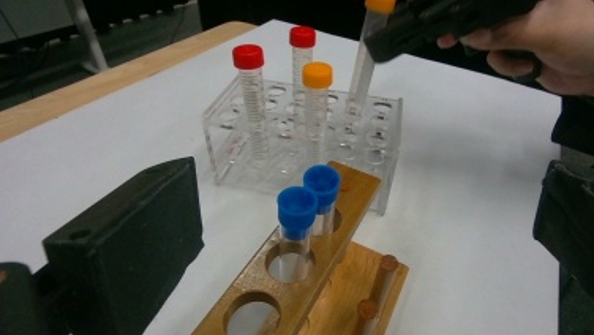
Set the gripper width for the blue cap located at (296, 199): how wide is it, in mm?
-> 14 mm.
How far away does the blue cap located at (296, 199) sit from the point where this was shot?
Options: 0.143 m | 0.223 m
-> 0.143 m
